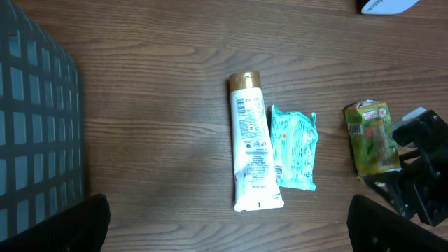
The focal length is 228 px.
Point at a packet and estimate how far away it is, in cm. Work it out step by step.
Location: (372, 136)
Edge pixels: (364, 101), (379, 172)
Size in the image = sqrt((379 - 364)^2 + (172 - 101)^2) = 73 px
True size ≈ 11.5 cm
Depth = focal length * true size / size in the image = 228 * 11.5 / 73 = 35.9 cm
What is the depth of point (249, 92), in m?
0.329
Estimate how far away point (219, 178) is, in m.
0.366
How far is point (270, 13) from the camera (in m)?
0.385
